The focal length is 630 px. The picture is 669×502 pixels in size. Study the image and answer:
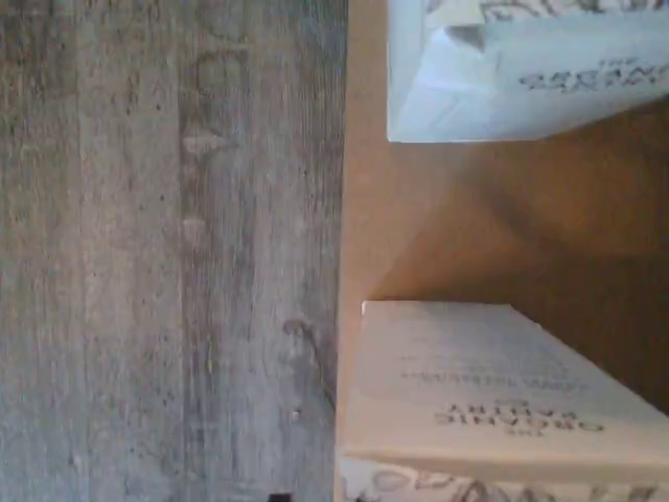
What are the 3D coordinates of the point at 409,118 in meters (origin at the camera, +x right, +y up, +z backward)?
(0.020, 0.044, -0.193)

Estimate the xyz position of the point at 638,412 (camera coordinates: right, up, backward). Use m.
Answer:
(0.058, -0.029, -0.124)

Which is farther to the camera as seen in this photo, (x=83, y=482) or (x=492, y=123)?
(x=83, y=482)

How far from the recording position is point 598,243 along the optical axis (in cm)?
27.6

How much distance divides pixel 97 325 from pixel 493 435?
0.300 meters

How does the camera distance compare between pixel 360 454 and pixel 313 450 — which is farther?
pixel 313 450

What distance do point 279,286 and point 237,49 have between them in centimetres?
13.1

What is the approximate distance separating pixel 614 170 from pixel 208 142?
0.679 ft

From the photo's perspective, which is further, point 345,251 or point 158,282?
point 158,282

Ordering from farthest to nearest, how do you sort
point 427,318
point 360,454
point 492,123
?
point 427,318 → point 492,123 → point 360,454

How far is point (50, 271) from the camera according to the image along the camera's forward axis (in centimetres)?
35.7

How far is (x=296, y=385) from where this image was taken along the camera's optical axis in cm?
36.1

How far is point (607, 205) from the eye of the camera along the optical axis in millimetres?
274

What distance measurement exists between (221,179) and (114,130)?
6.3cm

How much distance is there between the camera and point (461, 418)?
4.63 inches

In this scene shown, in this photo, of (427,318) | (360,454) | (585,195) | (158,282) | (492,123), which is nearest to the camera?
(360,454)

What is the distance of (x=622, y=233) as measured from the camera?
275 mm

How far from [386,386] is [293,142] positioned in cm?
23.2

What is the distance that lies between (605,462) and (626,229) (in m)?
0.198

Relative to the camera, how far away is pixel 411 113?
0.593 feet

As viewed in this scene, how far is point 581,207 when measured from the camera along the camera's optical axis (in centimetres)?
27.5

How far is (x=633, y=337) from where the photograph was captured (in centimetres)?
27.8

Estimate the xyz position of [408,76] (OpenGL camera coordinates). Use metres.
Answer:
(0.015, 0.044, -0.149)
